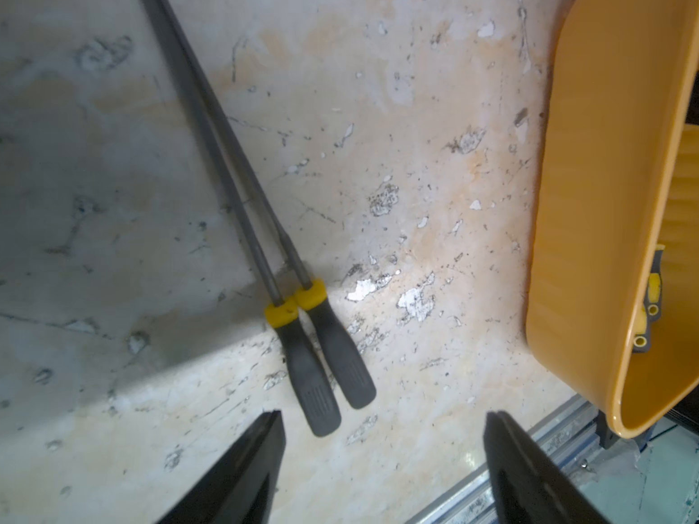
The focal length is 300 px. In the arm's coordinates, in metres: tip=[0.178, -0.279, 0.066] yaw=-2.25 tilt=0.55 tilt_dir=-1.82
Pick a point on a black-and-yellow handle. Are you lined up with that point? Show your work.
Black-and-yellow handle: at (345, 361)
Where the gripper would land: (348, 363)
Offset right in the image ≈ -0.001 m
Offset up in the image ≈ 0.001 m
Image right, in the arm's axes = (cos(yaw), sin(yaw)) = (cos(-2.25), sin(-2.25)) = (-0.628, -0.778)
Image up, in the arm's axes = (-sin(yaw), cos(yaw)) = (0.778, -0.628)
Move = offset right * image right + offset up * image up = -0.001 * (-0.628, -0.778) + 0.001 * (0.778, -0.628) = (0.001, 0.000) m
New position = tip + move = (0.178, -0.279) + (0.001, 0.000) = (0.179, -0.279) m
Length of the move = sqrt(0.001^2 + 0.000^2) = 0.001 m
Lined up (within 0.02 m)? 0.001 < 0.02, so yes
